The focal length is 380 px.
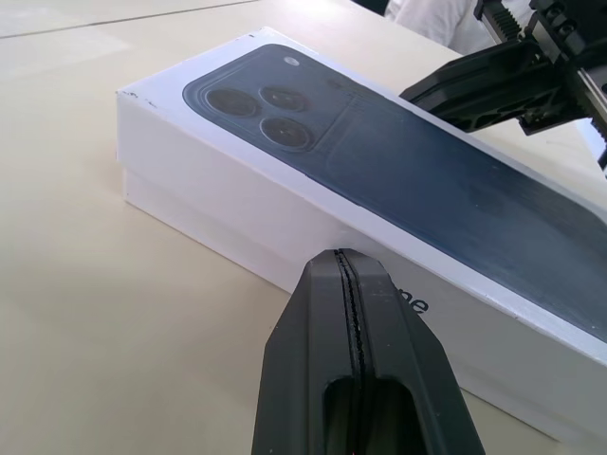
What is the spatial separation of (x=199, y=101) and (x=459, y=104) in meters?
0.113

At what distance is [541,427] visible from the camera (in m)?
0.120

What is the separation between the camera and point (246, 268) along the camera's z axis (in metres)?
0.130

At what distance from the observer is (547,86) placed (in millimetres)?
155

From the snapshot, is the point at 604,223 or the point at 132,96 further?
the point at 604,223

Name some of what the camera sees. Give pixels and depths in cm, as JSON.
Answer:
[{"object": "white box", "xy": [204, 223], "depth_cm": 12.4}]

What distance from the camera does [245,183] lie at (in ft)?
0.332

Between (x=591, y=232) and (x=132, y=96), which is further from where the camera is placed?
(x=591, y=232)

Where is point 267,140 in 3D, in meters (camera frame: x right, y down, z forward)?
(-0.010, -0.026, 0.108)

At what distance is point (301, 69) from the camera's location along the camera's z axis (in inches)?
5.94

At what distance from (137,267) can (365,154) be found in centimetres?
8.2

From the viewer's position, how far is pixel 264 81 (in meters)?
0.133

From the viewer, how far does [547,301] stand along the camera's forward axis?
0.100 meters

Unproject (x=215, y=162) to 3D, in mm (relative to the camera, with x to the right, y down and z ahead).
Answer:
(-24, -18, 101)

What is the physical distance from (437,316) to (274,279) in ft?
0.176

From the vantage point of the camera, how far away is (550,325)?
0.094 m

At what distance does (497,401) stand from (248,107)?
0.124 meters

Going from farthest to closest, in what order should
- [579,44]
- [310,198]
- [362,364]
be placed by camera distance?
[579,44]
[310,198]
[362,364]
